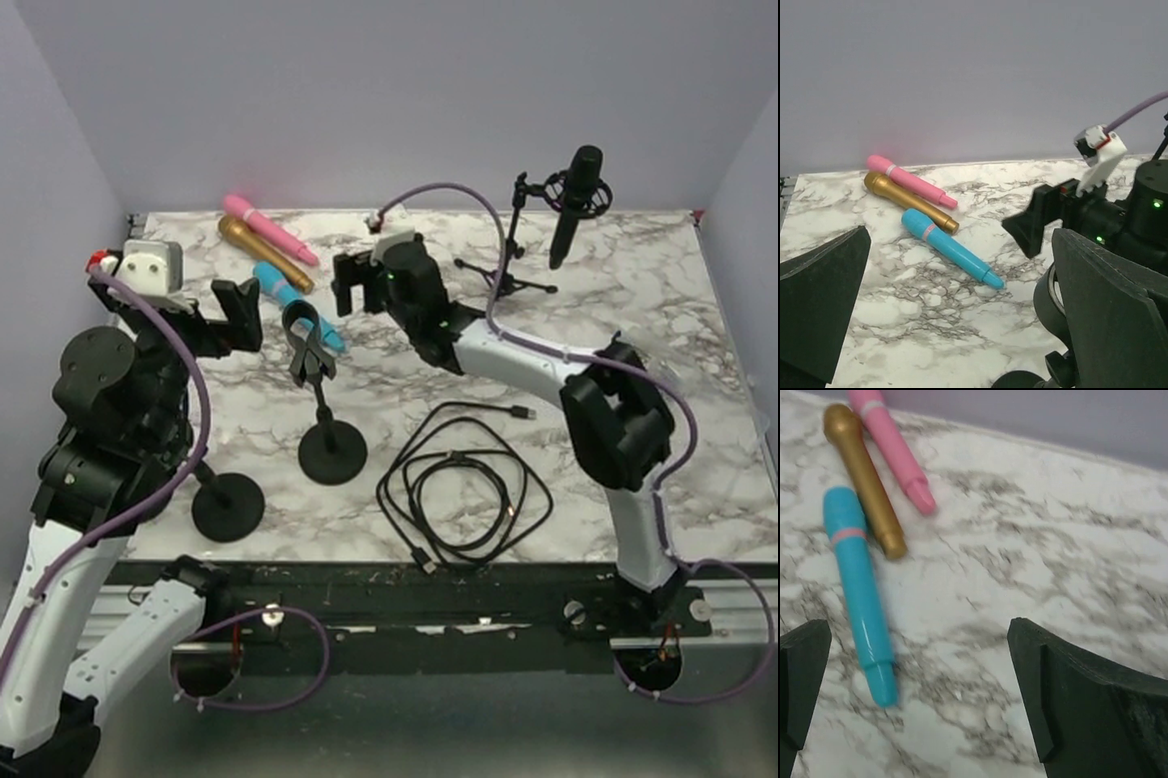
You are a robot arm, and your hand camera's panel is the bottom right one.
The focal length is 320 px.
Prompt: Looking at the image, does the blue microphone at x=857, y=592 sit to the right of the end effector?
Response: no

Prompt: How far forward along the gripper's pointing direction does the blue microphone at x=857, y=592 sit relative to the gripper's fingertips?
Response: Close to 4.2 in.

